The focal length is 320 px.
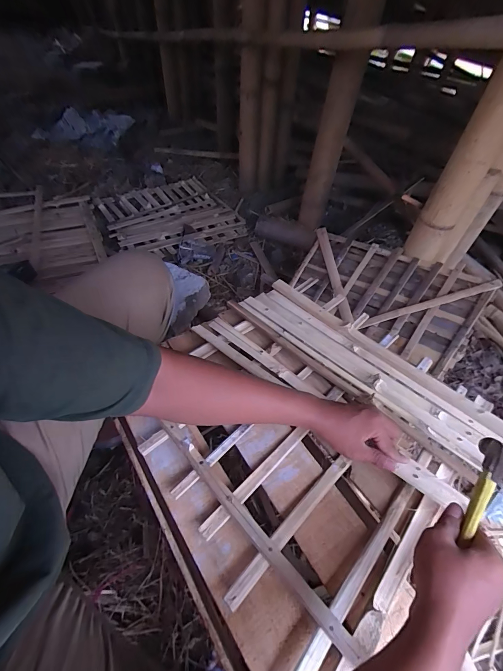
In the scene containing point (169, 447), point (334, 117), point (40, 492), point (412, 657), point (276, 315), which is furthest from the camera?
point (334, 117)

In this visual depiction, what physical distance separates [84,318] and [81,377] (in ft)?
0.19

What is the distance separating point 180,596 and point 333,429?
503mm

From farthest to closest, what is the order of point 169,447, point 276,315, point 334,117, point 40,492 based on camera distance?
1. point 334,117
2. point 276,315
3. point 169,447
4. point 40,492

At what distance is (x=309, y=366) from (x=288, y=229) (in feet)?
2.80

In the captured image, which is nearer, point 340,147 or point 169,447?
point 169,447

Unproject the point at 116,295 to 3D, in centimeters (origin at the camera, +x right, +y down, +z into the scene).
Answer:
(-20.5, -6.0, 48.9)

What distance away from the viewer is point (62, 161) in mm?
1420

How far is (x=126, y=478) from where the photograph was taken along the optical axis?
29.69 inches

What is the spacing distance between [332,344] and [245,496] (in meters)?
0.32

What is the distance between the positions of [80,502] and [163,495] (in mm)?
403

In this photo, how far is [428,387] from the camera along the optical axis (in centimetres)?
58.4

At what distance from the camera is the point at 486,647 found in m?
0.64

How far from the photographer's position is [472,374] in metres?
1.00

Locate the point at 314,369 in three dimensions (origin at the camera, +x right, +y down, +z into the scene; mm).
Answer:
(117, 63, 598)

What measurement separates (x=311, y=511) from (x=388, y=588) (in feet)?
0.39

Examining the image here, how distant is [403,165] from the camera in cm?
135.6

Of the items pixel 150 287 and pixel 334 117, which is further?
pixel 334 117

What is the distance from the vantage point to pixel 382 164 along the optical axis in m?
1.38

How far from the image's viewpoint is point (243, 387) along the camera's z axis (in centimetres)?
42.7

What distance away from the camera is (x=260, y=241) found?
134.0cm

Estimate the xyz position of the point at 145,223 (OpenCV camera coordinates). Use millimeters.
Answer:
(-419, -441, 1273)
